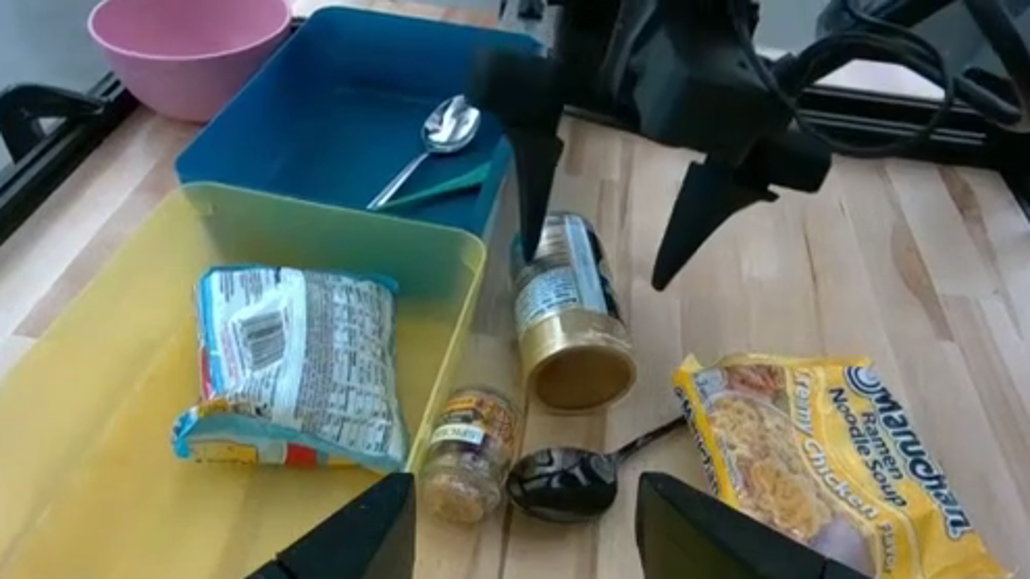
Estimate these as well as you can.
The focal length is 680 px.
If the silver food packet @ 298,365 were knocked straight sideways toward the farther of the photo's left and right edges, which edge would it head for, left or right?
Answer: Right
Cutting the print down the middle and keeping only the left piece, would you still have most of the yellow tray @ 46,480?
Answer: Yes
